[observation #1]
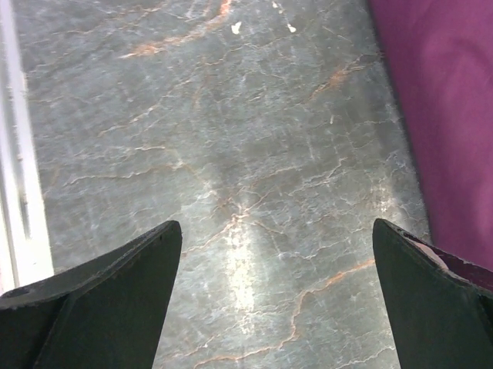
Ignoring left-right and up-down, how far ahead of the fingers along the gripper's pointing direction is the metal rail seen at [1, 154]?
5.7 in

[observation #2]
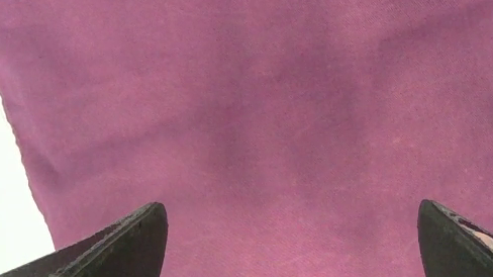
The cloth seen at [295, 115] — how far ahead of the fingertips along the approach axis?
2.6 in

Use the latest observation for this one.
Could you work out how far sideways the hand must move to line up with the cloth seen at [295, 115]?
0.1 in to the right

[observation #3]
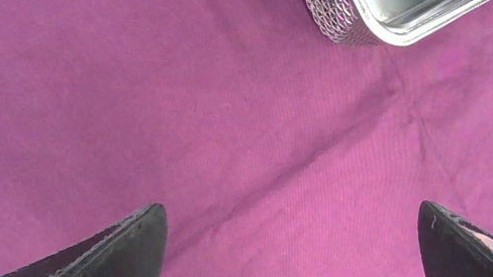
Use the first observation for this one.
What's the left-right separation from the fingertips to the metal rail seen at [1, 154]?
10.4 in to the left

